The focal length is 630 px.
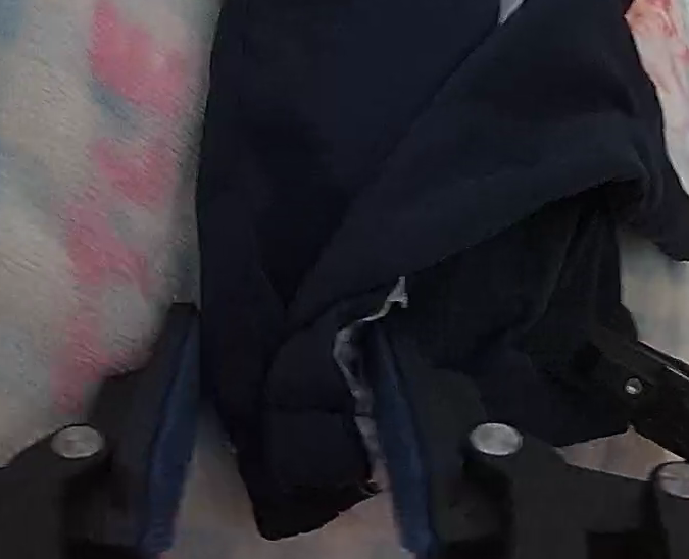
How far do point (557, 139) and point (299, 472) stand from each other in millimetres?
99

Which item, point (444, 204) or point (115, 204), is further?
point (444, 204)

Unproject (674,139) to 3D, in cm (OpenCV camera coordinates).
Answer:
(16.8, -6.3, 28.2)

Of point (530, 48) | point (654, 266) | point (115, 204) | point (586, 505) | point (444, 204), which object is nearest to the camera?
point (586, 505)

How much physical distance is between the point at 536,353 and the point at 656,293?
0.111 metres

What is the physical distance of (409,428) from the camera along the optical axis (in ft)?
0.289

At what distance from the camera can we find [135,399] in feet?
0.289

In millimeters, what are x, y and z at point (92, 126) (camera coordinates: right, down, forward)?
(-42, -25, 96)

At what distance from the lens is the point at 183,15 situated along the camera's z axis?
0.366 feet

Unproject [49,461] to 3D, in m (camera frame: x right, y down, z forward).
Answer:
(-0.037, 0.025, 0.072)

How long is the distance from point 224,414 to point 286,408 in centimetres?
1.1

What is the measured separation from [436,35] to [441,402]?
99 mm

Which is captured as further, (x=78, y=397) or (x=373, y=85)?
(x=373, y=85)

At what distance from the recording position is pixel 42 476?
0.227 ft

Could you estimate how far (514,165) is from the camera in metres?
0.138

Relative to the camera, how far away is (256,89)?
0.118 metres

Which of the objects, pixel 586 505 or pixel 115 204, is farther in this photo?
pixel 115 204

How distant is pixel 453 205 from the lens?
12.6 centimetres

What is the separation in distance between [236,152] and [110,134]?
25 mm

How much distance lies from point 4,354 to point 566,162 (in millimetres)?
126

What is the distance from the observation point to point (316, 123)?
12.5 centimetres

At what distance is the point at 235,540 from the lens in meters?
0.116

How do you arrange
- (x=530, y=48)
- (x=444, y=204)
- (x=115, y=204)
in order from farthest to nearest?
(x=530, y=48) → (x=444, y=204) → (x=115, y=204)
